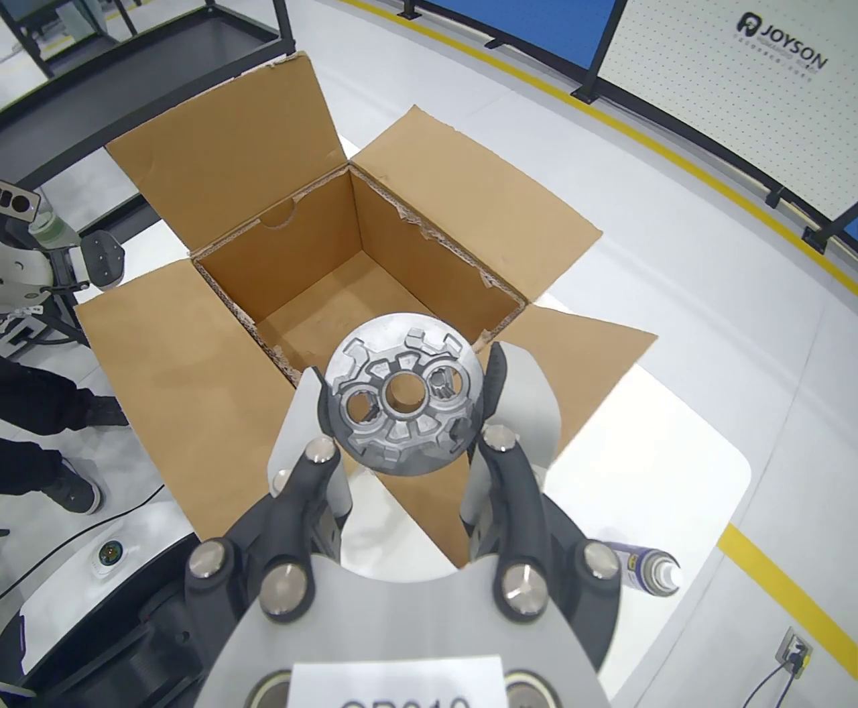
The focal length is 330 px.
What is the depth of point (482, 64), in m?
1.99
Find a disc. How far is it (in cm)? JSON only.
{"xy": [401, 403], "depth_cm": 10.4}
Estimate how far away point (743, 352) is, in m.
1.23
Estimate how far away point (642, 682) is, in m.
0.79
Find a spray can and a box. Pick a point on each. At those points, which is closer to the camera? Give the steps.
Spray can: at (637, 560), depth: about 31.9 cm
Box: at (361, 222), depth: about 49.2 cm
Compare the depths: 31.9 < 49.2
Answer: spray can
